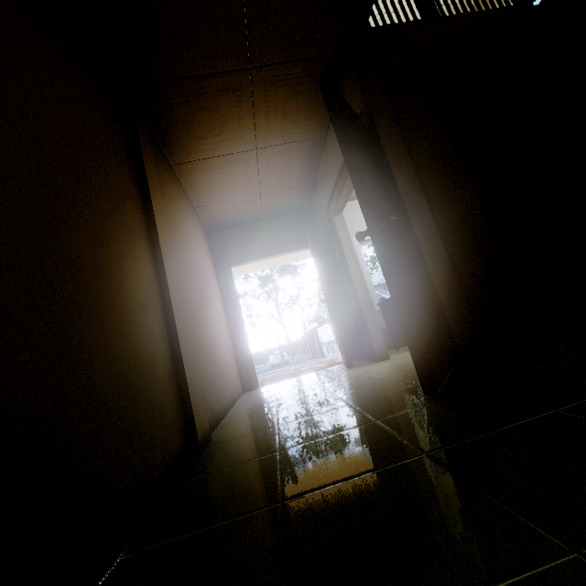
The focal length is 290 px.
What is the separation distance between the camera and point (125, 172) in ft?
5.90

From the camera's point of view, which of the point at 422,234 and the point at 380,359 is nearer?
the point at 422,234

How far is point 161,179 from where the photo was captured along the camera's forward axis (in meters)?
2.71

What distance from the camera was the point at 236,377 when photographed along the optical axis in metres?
4.29

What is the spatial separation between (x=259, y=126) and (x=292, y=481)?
10.6ft

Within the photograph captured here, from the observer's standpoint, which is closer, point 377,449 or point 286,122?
point 377,449

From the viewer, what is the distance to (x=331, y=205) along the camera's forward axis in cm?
408

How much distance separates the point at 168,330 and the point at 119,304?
1.89 ft

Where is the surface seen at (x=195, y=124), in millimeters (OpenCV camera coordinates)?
(-959, -1662, 2883)

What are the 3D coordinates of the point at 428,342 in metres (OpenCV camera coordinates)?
(0.85, 0.31, 1.84)

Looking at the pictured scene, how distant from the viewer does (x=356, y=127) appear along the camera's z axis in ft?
7.48

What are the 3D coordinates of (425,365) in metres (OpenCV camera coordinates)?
(0.72, 0.40, 1.59)

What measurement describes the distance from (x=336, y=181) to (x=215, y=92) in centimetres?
165

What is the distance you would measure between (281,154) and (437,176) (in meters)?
2.01

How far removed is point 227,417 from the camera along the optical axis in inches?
111

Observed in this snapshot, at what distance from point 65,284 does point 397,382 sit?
7.03 feet

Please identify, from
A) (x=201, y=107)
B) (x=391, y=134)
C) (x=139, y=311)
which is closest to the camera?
(x=139, y=311)

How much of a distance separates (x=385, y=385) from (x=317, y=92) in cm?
282

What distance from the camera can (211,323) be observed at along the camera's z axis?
3350 mm

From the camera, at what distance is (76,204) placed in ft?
3.76

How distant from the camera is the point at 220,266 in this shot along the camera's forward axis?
508cm

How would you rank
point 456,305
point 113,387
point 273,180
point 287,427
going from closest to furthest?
point 113,387, point 287,427, point 456,305, point 273,180

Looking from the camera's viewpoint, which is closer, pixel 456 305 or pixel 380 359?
pixel 456 305
